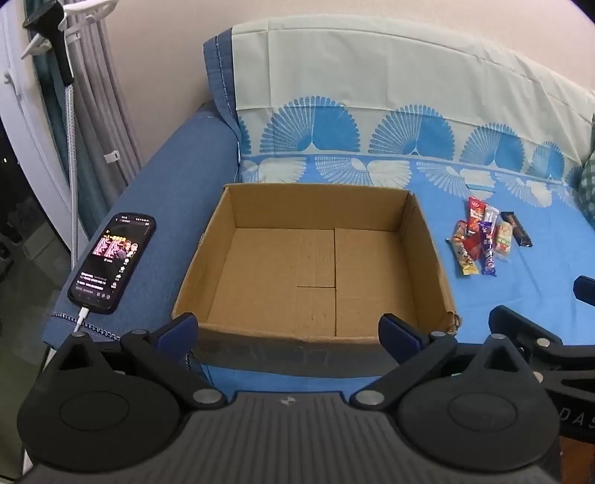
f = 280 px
1. Check whether the camera can see an open brown cardboard box. Reply YES or NO.
YES
2. what is distance of the spot at pixel x=294, y=265 to the camera
In millimetres, please. Roughly is fine. Leave out the unit.
488
3. Which of the two, the dark bar at x=517, y=229 or the spot at pixel x=311, y=387, is further from the camera?
dark bar at x=517, y=229
4. Do you see a lit phone anywhere? Reply YES or NO.
YES
